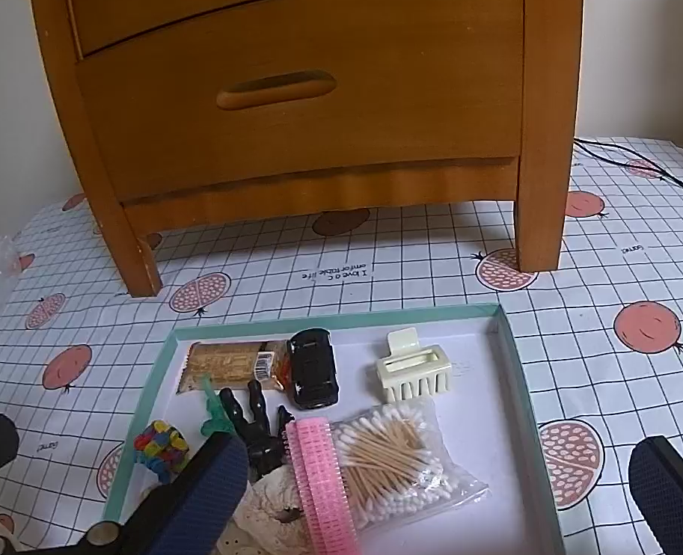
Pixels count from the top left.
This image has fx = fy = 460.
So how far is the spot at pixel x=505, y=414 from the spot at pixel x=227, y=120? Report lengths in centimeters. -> Somewhere around 32.2 cm.
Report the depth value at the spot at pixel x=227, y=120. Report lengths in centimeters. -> Its depth is about 37.1 cm.
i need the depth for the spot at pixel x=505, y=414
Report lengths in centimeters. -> Roughly 30.0 cm.
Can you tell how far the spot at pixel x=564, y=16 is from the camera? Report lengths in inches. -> Roughly 10.7 in.
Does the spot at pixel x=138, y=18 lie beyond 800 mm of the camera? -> no
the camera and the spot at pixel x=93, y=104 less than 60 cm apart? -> yes
